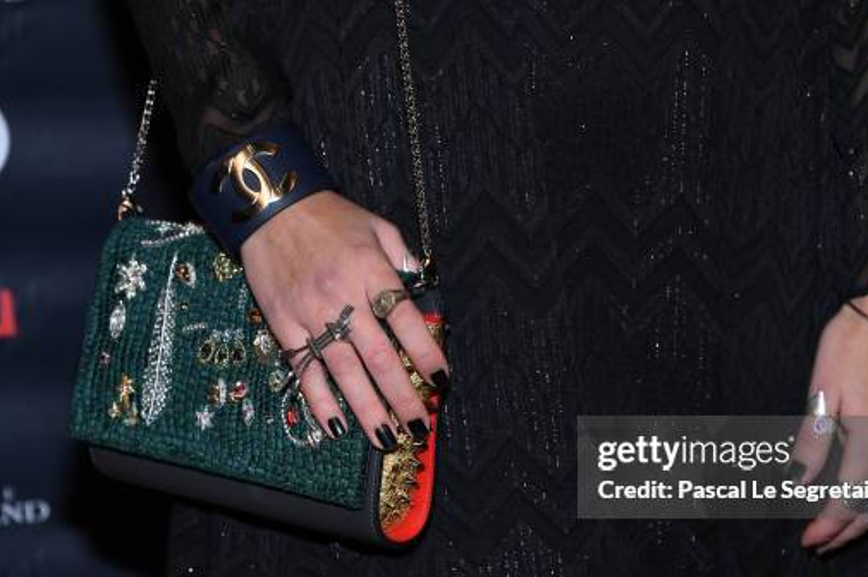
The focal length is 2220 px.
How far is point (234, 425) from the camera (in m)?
1.221
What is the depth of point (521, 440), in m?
1.256
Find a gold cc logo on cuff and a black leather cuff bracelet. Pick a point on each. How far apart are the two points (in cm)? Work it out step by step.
Gold cc logo on cuff: at (258, 181), depth ≈ 117.8 cm
Black leather cuff bracelet: at (256, 184), depth ≈ 117.8 cm
Difference in the image plane ≈ 0.2 cm
Depth difference = 117.8 - 117.8 = 0.0 cm
Total distance = sqrt(difference in the image plane^2 + depth difference^2) = sqrt(0.2^2 + 0.0^2) = 0.2 cm
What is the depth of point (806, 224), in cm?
132.3
